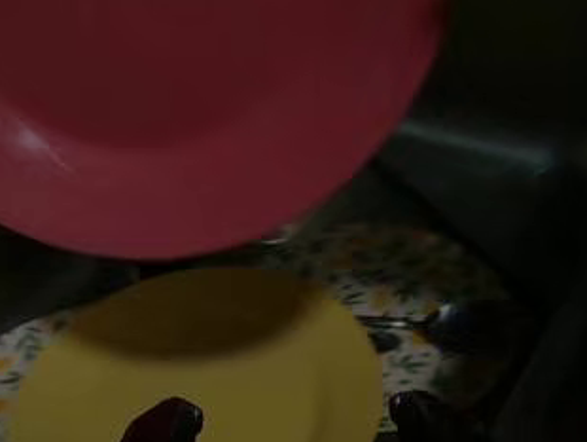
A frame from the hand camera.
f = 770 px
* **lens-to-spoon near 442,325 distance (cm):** 48.6
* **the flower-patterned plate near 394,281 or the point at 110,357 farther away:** flower-patterned plate near 394,281
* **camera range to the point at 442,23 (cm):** 24.6
